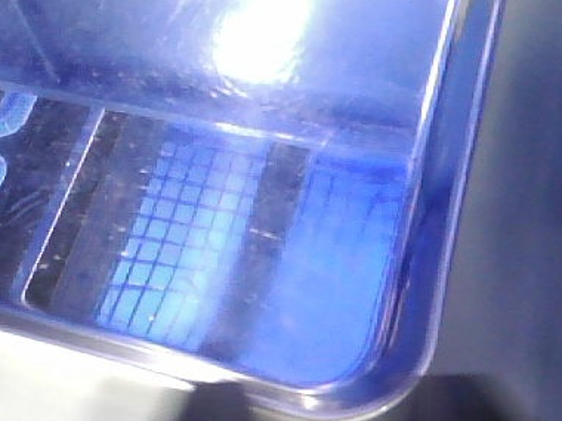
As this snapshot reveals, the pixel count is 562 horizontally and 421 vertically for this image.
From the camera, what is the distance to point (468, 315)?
0.22 m

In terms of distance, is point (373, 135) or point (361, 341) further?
point (373, 135)

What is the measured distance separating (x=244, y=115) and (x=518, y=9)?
106mm

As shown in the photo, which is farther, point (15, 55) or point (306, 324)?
point (15, 55)

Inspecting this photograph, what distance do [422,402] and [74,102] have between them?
0.20 meters

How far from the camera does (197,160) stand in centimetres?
25.6

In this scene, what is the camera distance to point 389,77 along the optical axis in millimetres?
244

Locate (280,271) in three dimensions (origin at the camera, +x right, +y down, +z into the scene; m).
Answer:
(0.000, 0.020, 0.235)

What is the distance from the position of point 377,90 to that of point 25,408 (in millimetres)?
147

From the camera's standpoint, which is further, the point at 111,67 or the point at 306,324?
the point at 111,67

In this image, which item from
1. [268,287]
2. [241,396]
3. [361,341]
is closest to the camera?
[241,396]

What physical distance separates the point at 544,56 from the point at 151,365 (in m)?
0.17

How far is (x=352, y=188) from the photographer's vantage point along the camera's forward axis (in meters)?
0.25

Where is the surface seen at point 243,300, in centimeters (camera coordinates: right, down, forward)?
(-1.2, 2.9, 23.4)

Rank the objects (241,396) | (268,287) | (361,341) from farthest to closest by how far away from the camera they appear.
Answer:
1. (268,287)
2. (361,341)
3. (241,396)

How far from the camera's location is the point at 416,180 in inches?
7.72

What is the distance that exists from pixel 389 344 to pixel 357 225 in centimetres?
6.6

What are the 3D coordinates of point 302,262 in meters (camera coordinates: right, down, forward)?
(0.007, 0.017, 0.234)

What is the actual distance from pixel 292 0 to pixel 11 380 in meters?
0.14

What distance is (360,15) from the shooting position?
24.1cm

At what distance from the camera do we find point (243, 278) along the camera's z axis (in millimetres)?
238

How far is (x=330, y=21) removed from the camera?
0.24 metres

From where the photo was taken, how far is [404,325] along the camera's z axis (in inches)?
7.02
